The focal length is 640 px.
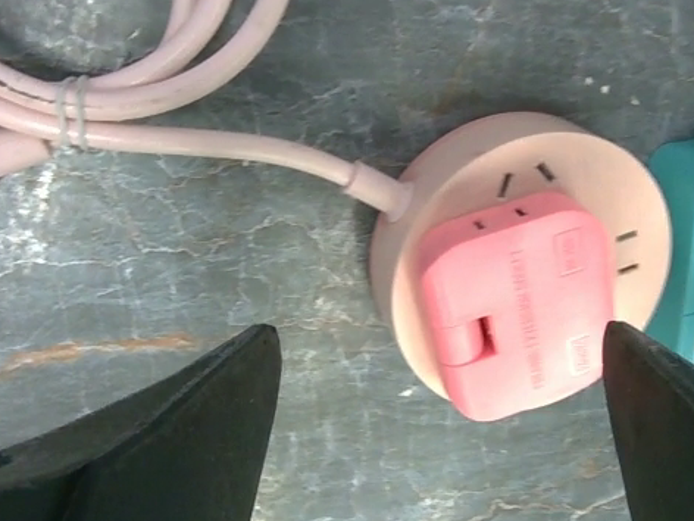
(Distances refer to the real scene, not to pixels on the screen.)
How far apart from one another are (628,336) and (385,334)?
0.11 metres

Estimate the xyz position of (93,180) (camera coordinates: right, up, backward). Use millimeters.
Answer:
(-70, 23, -192)

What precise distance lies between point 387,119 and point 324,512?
158mm

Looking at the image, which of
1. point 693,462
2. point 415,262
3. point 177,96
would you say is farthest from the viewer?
point 415,262

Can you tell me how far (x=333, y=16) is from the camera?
0.607ft

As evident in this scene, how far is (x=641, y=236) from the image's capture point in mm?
200

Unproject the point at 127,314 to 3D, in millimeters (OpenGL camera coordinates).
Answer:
(-67, -17, -210)

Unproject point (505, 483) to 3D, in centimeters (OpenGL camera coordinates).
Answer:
(7.0, -9.8, -27.3)

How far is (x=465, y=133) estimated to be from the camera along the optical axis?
19.6 cm

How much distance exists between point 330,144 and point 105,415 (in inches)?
4.71

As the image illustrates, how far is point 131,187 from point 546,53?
134mm

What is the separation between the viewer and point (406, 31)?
7.47 inches

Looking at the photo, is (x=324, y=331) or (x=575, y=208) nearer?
(x=575, y=208)

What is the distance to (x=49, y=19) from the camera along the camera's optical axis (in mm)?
174

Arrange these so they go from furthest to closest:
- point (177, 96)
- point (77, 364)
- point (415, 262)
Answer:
point (77, 364) > point (415, 262) > point (177, 96)

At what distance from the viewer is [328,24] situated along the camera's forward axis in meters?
0.19

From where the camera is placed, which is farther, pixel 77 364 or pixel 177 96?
pixel 77 364

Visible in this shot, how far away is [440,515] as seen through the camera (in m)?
0.27

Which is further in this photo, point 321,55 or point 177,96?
point 321,55

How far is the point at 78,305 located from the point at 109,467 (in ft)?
0.45

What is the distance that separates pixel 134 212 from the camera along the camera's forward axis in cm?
19.8

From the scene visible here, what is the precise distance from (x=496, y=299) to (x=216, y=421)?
9.3 centimetres

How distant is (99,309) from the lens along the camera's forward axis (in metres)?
0.21
